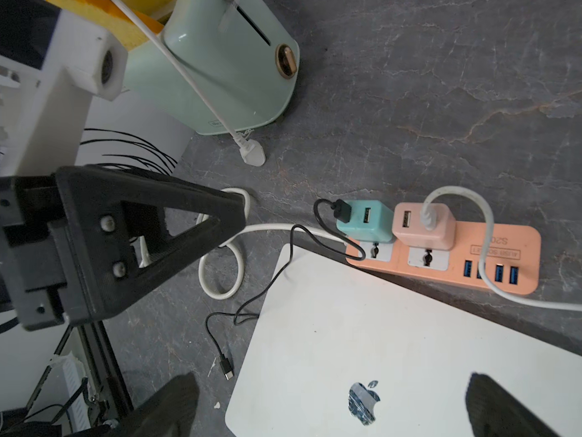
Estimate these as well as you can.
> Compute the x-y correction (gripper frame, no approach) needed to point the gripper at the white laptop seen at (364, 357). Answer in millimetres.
29 mm to the right and 133 mm down
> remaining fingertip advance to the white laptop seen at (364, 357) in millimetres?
roughly 125 mm
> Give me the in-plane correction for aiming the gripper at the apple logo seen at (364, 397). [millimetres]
28 mm to the right and 156 mm down
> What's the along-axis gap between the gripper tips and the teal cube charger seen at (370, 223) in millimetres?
roughly 142 mm
